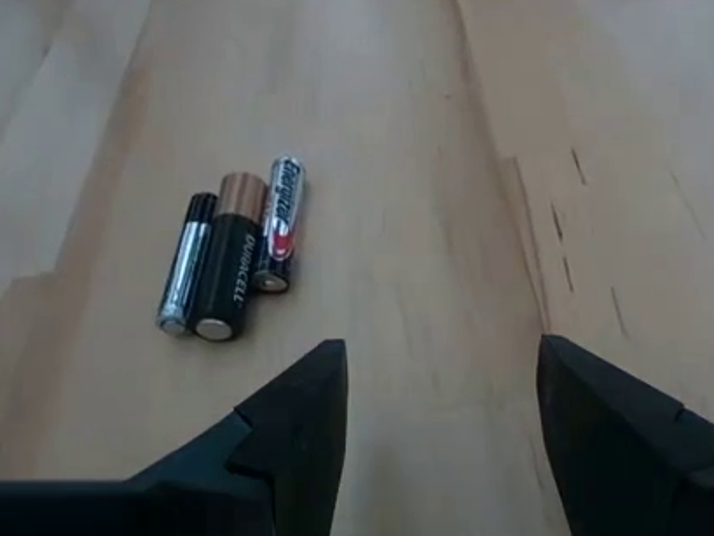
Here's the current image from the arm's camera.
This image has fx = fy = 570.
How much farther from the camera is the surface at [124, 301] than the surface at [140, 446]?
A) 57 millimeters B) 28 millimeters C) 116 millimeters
B)
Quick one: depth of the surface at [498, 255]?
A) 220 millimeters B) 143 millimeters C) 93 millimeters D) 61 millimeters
B)
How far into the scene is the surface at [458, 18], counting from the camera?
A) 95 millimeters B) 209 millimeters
B)
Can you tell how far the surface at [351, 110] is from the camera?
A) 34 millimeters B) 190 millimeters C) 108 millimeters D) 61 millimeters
B)
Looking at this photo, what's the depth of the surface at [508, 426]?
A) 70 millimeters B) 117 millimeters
B)
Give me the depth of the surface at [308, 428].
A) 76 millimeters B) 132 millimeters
A)
